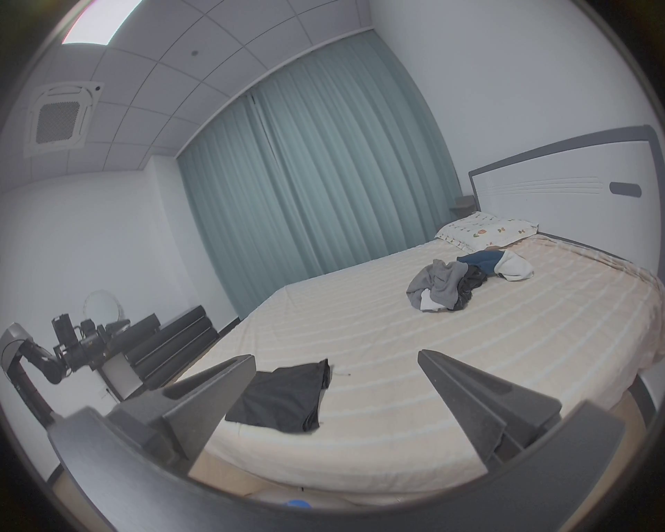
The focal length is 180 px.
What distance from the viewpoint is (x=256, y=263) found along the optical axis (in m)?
2.23

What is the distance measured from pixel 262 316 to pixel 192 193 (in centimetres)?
241.2

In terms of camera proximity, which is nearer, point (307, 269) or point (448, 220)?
point (448, 220)

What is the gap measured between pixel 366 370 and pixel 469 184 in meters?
1.72

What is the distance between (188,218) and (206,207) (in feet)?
1.24

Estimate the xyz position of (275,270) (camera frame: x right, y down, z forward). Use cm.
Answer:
(-70.3, 5.1, 219.6)

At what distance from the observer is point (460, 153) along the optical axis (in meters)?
1.19

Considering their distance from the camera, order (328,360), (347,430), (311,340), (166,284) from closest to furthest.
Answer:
(347,430)
(328,360)
(311,340)
(166,284)

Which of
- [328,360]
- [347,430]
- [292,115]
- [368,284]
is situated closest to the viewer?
[347,430]

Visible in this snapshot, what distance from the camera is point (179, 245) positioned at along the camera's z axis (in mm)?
2019

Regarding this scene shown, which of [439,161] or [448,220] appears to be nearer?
[439,161]

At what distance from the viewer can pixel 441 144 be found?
136.1cm

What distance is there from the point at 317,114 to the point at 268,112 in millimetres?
615

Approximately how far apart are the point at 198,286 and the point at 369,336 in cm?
254.9

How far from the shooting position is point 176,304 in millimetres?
2079

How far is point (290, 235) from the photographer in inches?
79.14

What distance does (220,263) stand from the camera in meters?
2.40

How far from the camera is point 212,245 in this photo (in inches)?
92.20

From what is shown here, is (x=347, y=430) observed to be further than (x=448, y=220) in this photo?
No

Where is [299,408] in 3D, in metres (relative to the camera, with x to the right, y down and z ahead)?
(-0.084, 0.366, 0.389)

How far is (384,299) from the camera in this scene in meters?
0.81

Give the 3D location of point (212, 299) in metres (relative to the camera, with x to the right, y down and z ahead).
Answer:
(-1.749, 0.475, 2.323)

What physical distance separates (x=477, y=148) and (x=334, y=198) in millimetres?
1348
